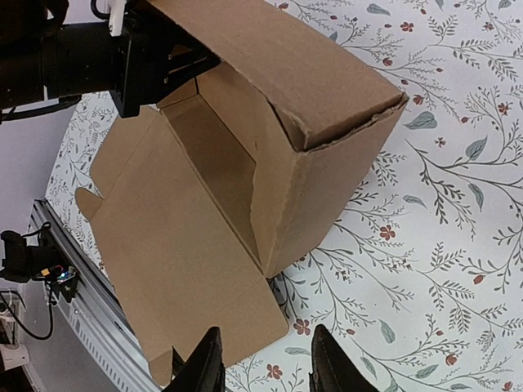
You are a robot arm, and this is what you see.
In the pointing direction, the distance still to close between the jaws and the box at 222,184 is 19.9 centimeters.
I need to move sideways to line up with the box at 222,184, and the move is 4.1 centimeters to the left.
